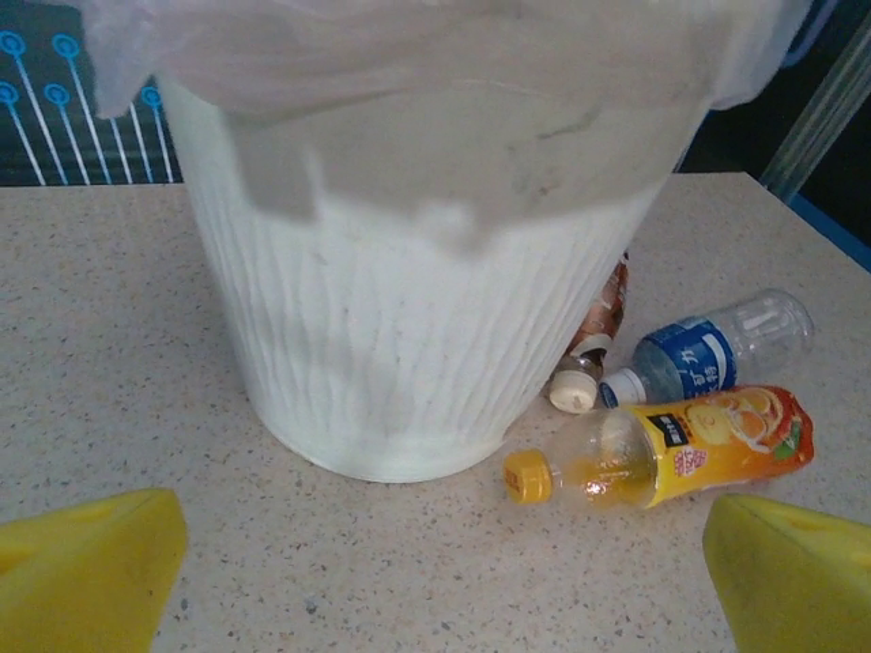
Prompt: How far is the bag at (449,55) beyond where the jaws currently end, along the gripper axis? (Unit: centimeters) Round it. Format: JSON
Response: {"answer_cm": 8}

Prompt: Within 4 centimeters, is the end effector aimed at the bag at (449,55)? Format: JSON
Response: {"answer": false}

